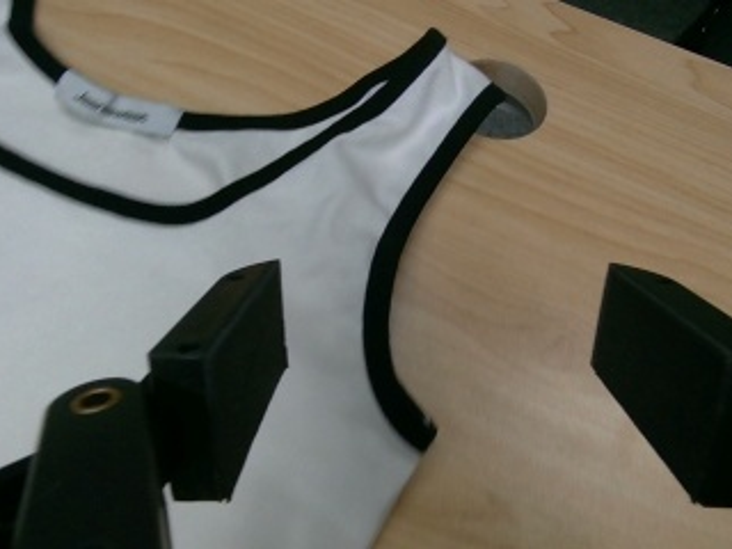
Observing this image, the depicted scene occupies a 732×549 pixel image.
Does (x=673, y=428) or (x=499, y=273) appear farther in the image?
(x=499, y=273)

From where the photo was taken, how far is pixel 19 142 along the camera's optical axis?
8.19 inches

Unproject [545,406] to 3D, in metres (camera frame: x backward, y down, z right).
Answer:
(-0.172, 0.046, 0.063)

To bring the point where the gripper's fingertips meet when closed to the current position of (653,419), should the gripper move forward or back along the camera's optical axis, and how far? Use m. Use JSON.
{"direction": "back", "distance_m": 0.030}

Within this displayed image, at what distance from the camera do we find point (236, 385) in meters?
0.078

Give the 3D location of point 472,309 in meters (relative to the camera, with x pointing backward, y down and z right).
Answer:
(-0.186, 0.013, 0.040)

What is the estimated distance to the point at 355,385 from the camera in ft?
0.566

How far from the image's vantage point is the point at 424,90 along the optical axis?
9.11 inches

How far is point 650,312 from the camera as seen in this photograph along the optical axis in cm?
8.2

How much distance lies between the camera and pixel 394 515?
0.156 m

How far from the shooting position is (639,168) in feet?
0.719

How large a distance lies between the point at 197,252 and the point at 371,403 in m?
0.086

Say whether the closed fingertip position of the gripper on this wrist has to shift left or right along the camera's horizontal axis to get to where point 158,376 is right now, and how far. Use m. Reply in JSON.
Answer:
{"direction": "left", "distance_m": 0.043}

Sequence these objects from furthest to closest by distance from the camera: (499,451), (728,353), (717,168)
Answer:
1. (717,168)
2. (499,451)
3. (728,353)

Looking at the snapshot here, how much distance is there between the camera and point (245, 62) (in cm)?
23.3

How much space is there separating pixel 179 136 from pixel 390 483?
0.531 ft

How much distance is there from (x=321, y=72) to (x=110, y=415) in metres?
0.204

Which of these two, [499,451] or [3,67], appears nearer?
[499,451]

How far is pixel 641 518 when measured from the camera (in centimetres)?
15.8

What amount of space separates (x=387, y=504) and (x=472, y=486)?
0.028 meters

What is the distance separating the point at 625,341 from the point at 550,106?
0.571ft

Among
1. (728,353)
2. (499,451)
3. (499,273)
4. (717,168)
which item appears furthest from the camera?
(717,168)

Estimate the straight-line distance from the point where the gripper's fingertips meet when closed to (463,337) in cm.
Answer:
7.5

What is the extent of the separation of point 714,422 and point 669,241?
0.160 metres

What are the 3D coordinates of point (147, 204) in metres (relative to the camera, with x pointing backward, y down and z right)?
(-0.199, -0.027, -0.085)

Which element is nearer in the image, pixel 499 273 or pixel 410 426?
pixel 410 426

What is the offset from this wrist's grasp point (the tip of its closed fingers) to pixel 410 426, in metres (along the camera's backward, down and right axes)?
(-0.055, 0.045, 0.001)
